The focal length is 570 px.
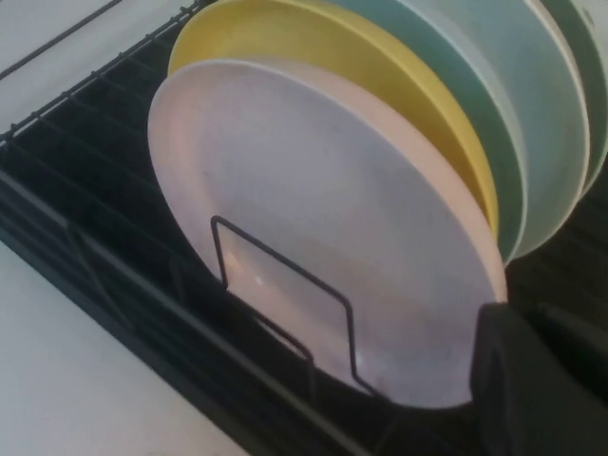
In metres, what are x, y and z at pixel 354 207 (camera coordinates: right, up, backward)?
(0.024, 0.011, -0.237)

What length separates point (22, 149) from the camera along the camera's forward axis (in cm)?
43.4

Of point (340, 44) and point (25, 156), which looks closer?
point (340, 44)

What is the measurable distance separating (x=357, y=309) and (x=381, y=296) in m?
0.022

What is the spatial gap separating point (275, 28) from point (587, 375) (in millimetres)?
171

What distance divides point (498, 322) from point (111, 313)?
0.956 feet

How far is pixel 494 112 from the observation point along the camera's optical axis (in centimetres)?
20.8

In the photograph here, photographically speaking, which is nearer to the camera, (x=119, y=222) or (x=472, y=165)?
(x=472, y=165)

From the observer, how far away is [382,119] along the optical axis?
180mm

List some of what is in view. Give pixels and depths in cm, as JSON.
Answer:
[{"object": "plate", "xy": [313, 229], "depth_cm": 26.6}]

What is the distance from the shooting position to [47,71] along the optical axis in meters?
0.487

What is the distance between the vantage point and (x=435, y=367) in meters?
0.258

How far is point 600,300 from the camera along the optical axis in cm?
34.7

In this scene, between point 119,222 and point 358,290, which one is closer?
point 358,290

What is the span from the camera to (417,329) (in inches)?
10.18

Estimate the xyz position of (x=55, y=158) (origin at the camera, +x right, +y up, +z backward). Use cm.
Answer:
(-17.8, 5.7, -42.9)

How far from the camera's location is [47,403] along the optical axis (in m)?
0.340

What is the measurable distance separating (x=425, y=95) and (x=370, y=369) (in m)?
0.152
